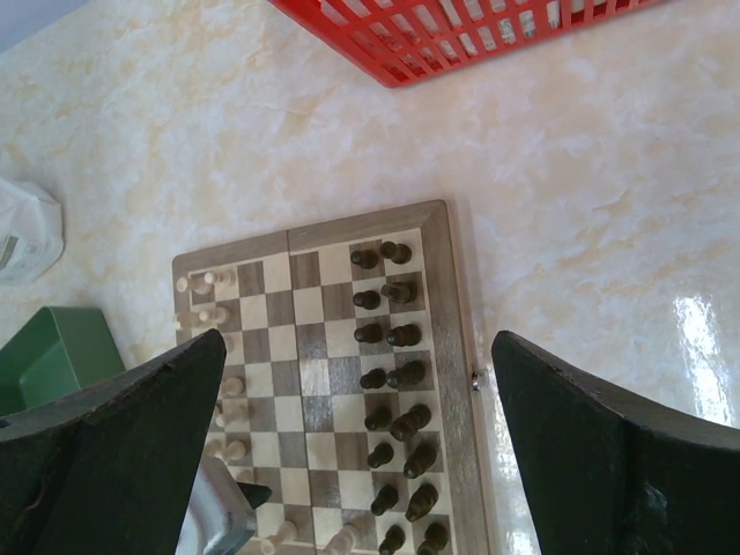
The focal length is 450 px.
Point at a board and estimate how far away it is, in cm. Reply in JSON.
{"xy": [296, 355], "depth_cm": 39.4}
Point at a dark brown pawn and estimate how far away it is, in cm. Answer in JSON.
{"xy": [397, 253], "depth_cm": 33.9}
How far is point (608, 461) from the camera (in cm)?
8.1
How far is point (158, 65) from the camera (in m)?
0.523
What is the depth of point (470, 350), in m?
0.349
